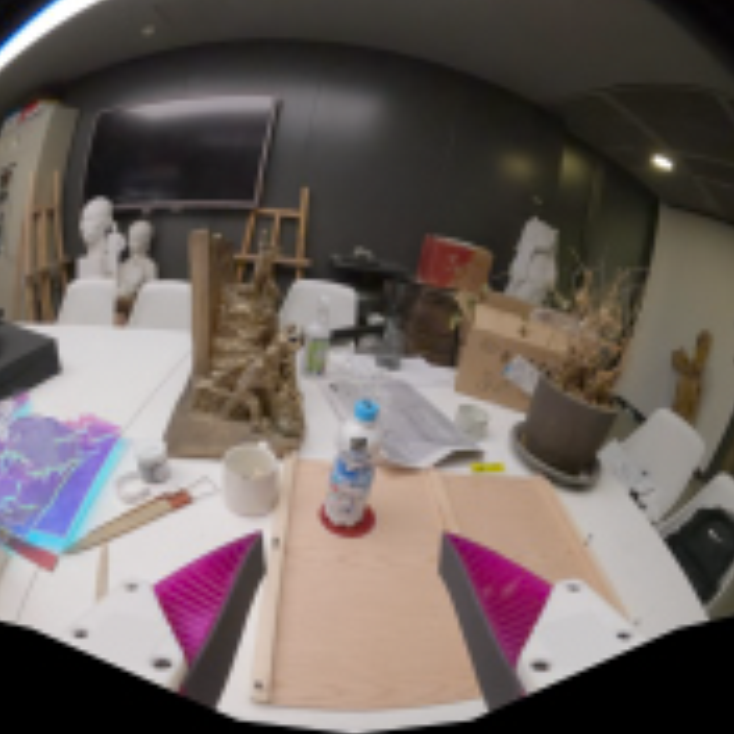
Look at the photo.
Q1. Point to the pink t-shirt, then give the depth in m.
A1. I'd need a view that shows the pink t-shirt, and this one doesn't.

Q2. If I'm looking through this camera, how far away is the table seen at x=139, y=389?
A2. 0.77 m

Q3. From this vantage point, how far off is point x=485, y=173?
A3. 2.41 m

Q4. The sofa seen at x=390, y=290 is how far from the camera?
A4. This image doesn't seem to have a sofa in it.

